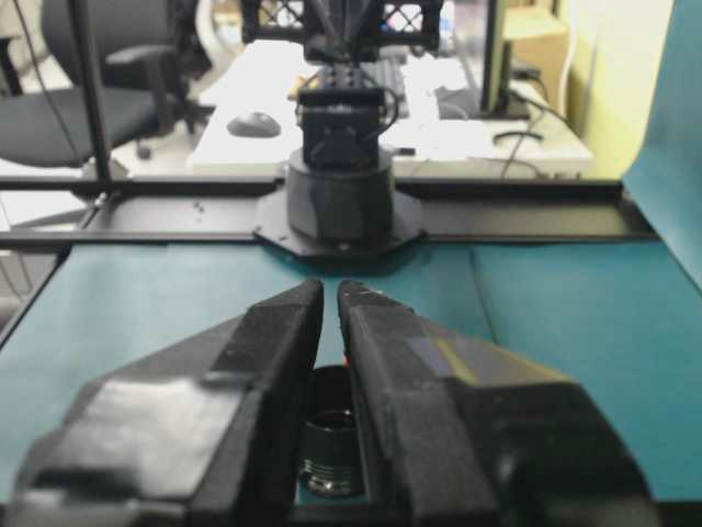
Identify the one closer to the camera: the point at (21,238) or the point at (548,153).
That would be the point at (21,238).
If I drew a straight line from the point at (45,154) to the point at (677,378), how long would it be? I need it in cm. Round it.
Close to 177 centimeters.
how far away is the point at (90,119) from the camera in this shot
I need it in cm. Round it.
I'd say 96 centimeters.
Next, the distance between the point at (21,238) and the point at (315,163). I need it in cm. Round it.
Approximately 38 centimeters.
